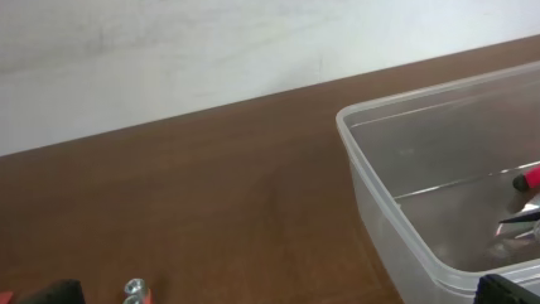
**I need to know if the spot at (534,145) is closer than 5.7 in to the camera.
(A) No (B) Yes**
(A)

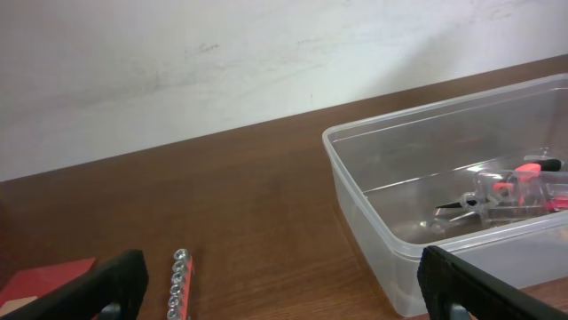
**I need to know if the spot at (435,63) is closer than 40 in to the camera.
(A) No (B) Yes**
(B)

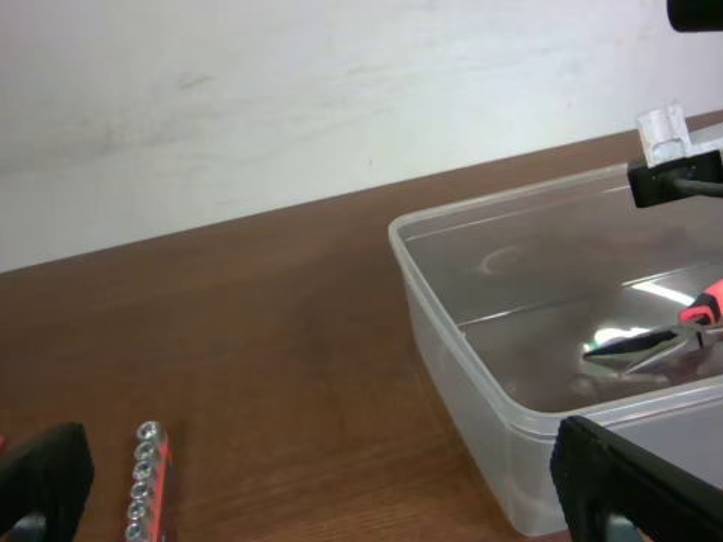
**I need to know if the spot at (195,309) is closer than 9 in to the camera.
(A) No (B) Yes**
(A)

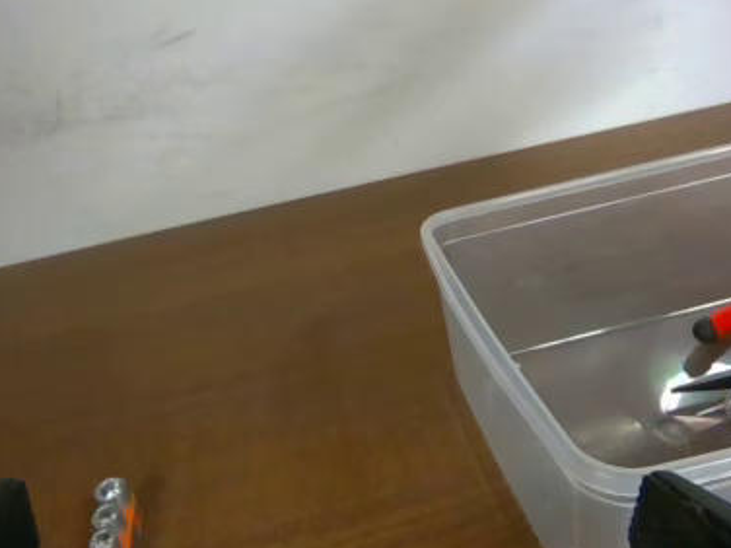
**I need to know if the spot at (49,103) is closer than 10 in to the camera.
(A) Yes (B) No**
(B)

